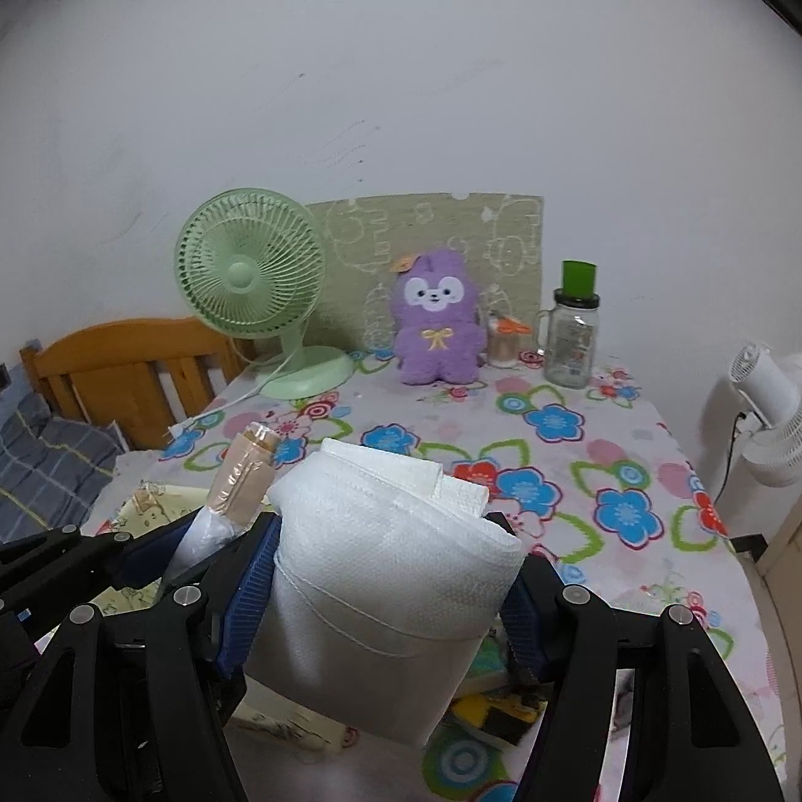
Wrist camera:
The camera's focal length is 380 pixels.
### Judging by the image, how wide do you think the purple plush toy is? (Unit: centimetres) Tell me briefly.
Somewhere near 13.0 centimeters.

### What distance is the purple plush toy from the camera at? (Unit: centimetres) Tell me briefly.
54.5 centimeters, roughly.

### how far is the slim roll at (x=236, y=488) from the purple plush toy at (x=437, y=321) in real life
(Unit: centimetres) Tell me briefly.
I'd say 46.7 centimeters.

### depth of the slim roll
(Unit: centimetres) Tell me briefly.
13.4 centimeters, roughly.

